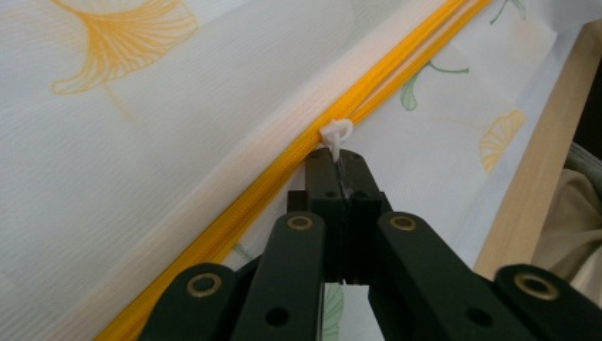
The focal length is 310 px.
Input: Check if point [142, 185] is closer to camera than point [567, 289].
(1) No (2) Yes
Output: (1)
Input: Check if point [43, 125] is closer to camera than point [395, 128].
(1) No (2) Yes
Output: (2)
Input: Check if point [165, 145] is closer to camera than point [260, 68].
(1) Yes (2) No
Output: (1)
Input: distance from point [260, 68] to point [567, 289]?
(1) 0.211 metres (2) 0.106 metres
Output: (2)
Input: Work out how far point [142, 185] is from point [395, 128].
(1) 0.373 metres (2) 0.122 metres (3) 0.213 metres
Output: (2)
